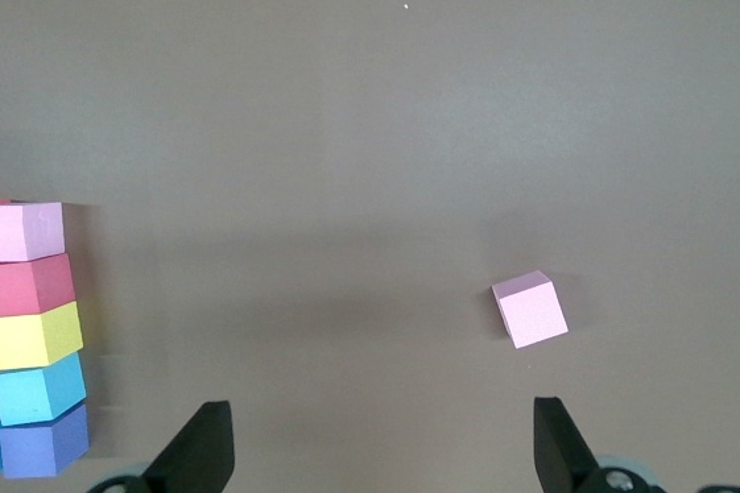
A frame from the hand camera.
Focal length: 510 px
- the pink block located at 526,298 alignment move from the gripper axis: 13 centimeters right and 7 centimeters down
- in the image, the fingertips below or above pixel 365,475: above
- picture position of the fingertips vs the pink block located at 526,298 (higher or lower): lower
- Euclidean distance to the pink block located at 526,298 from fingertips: 41 centimeters
